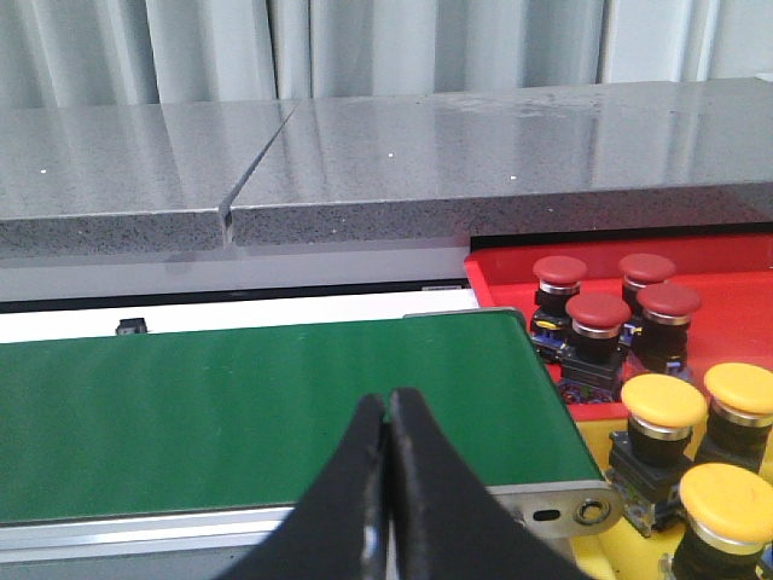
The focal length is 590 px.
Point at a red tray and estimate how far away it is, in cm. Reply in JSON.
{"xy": [726, 266], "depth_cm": 55.8}
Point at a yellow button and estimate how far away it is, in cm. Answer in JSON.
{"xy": [728, 498], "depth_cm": 22.6}
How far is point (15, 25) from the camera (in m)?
1.053
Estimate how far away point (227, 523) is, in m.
0.245
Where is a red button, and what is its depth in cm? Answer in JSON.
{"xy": [597, 311], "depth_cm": 36.0}
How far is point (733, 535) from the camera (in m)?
0.216
